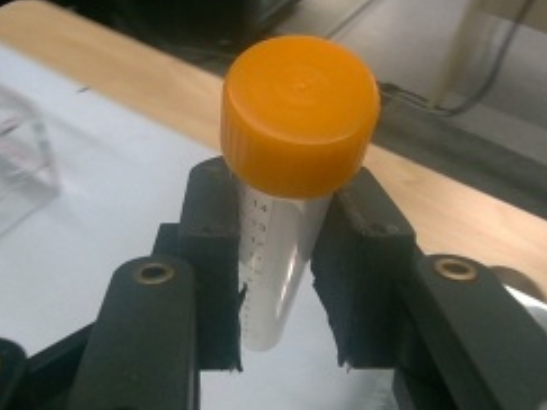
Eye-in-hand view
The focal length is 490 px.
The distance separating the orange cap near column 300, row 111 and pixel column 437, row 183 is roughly 0.36 m.
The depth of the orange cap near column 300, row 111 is 0.06 m.
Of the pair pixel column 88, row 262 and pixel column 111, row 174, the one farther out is pixel column 111, row 174.
